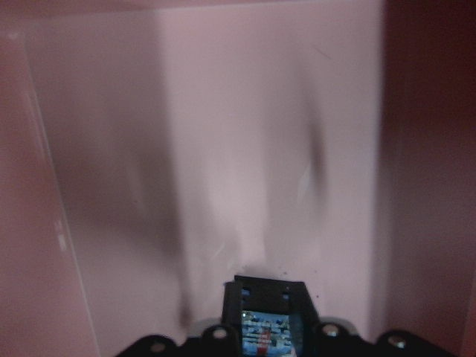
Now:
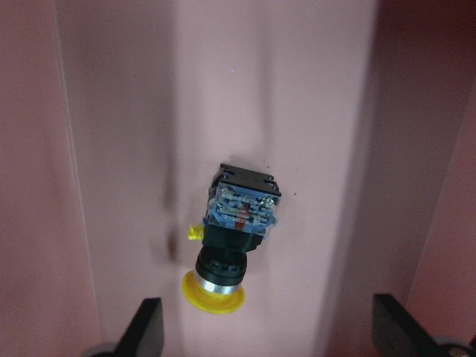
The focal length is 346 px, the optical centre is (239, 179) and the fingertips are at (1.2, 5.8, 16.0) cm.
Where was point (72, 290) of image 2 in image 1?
out of view
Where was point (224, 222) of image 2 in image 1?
[245, 349]
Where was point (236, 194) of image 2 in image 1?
[254, 319]
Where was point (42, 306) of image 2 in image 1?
out of view
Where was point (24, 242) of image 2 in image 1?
out of view
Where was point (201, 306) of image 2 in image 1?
out of view
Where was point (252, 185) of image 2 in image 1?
[270, 307]
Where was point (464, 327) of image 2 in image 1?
out of view
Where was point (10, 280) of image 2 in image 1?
out of view
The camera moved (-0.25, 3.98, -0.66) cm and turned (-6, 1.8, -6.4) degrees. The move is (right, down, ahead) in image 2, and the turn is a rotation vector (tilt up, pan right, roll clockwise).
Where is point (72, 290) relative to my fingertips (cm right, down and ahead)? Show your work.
In image 1: out of view, so can't triangulate
Depth by eye: about 19.9 cm
Right of the camera = (x - centre x) * depth / focal length = (72 - 239) * 19.9 / 346 = -9.6 cm
Down from the camera = (y - centre y) * depth / focal length = (290 - 179) * 19.9 / 346 = 6.4 cm
From the fingertips = (right, down, depth) - fingertips = (-9.6, 6.4, 19.9) - (1.2, 5.8, 16.0) = (-10.8, 0.6, 3.9) cm
Between the fingers? no
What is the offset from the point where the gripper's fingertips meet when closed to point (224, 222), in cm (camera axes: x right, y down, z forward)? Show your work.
In image 1: (245, 349)
Lens distortion: small
Corrected for the turn = (245, 349) rotated by (6, -1.8, 6.4) degrees = (218, 305)
Disparity in y = 305 - 222 = 83 px
Pixels from centre = 305 - 179 = 126 px
Depth = (focal length * move down - pixels from centre * move ahead) / disparity = (346 * 3.98 - 126 * (-0.66)) / 83 = (1377.08 - (-83.16)) / 83 = 1460.24 / 83 = 17.6 cm
Right of the camera = (x - centre x) * depth / focal length = (224 - 239) * 17.6 / 346 = -0.8 cm
Down from the camera = (y - centre y) * depth / focal length = (222 - 179) * 17.6 / 346 = 2.2 cm
From the fingertips = (right, down, depth) - fingertips = (-0.8, 2.2, 17.6) - (1.2, 5.8, 16.0) = (-2.0, -3.6, 1.6) cm
Between the fingers? no
